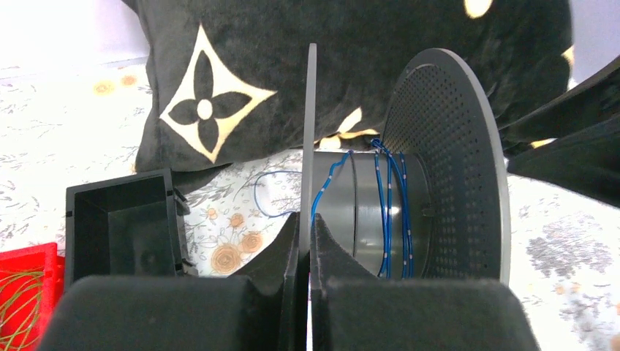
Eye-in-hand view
The depth at the black open box at (121,220) is 43.1 centimeters.
Of the pair pixel (439,276) and pixel (478,227), the one farther out is pixel (439,276).
The additional distance from the camera to pixel (602,50), beyond pixel (408,104), is 44.6 centimeters.
Of pixel (203,213) and pixel (465,208), the camera is farther from pixel (203,213).
From where the picture was taken, pixel (202,206) is about 45.3 centimeters away.
Taking depth into account, pixel (465,208) and the black open box at (121,220) are 45.0 centimeters apart.
